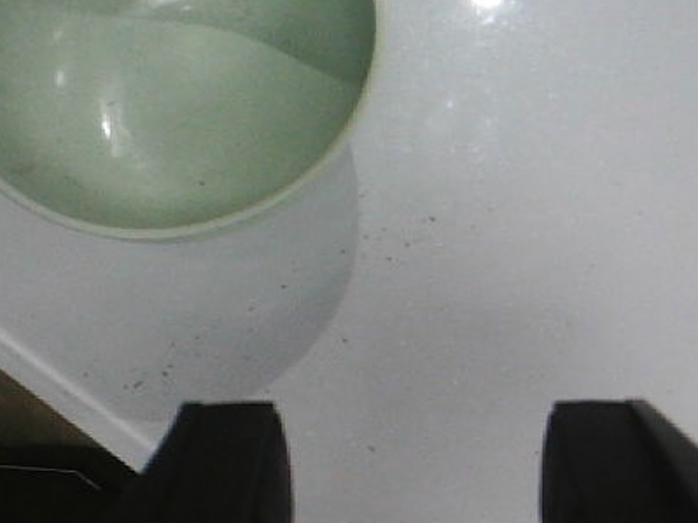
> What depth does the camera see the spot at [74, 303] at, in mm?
307 mm
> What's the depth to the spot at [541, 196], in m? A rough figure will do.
0.31 m
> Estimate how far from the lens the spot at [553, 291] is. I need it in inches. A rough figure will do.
12 in
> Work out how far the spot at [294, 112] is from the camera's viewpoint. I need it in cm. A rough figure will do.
31 cm
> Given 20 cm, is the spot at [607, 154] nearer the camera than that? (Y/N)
N
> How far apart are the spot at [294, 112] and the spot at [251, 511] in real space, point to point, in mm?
231 mm
